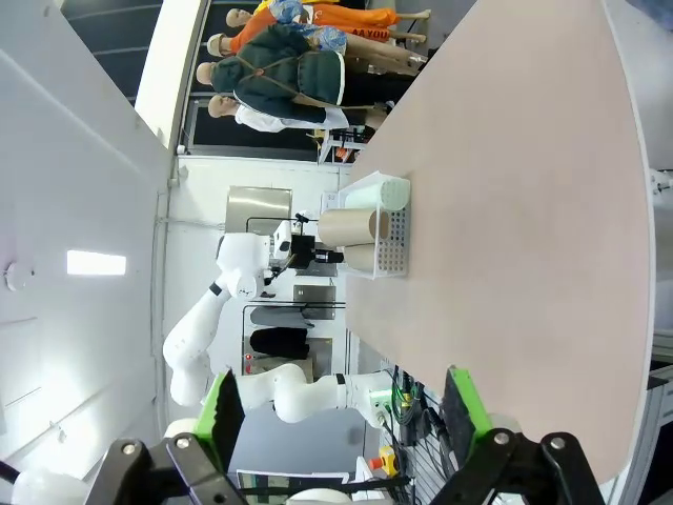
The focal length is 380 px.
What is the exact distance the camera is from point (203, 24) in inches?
170.28

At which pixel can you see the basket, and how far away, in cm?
(391, 247), 74.5 cm

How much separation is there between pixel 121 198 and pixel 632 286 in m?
3.515

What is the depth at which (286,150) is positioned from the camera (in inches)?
180.63

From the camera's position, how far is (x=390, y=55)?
2.301 metres

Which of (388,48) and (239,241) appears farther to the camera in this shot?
(388,48)

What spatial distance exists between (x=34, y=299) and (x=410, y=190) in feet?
7.165

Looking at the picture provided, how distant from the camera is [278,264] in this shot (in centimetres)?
91.7

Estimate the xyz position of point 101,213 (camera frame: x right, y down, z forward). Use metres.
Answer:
(-1.854, -0.425, 2.590)

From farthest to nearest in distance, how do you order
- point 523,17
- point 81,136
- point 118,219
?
point 118,219 > point 81,136 > point 523,17

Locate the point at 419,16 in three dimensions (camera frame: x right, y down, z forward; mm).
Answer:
(670, -2060, 2623)

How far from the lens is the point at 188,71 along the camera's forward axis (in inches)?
169.51

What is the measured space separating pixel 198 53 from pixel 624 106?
212.96 inches

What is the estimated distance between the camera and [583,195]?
0.297 meters

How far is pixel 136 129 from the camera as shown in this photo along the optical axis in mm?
3048

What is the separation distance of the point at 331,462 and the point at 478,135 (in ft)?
15.574

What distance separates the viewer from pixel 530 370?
1.193ft

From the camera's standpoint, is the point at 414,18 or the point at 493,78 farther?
the point at 414,18
